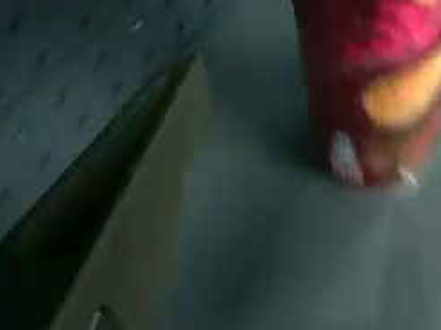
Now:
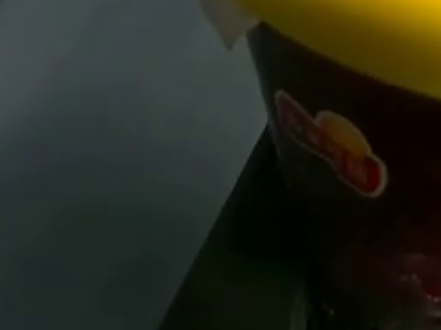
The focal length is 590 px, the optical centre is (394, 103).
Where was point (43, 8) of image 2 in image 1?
out of view
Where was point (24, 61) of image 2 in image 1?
out of view
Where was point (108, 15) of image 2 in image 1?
out of view
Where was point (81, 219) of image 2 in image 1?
hidden
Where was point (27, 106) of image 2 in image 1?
hidden
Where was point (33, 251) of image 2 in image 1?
hidden
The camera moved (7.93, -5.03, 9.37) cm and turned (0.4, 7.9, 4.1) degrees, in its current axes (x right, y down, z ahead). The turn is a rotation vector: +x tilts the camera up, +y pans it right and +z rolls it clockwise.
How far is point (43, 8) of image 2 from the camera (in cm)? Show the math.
In image 1: out of view, so can't triangulate
Depth ≈ 30.1 cm
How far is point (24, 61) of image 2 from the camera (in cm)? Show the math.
In image 1: out of view, so can't triangulate
Depth ≈ 27.8 cm
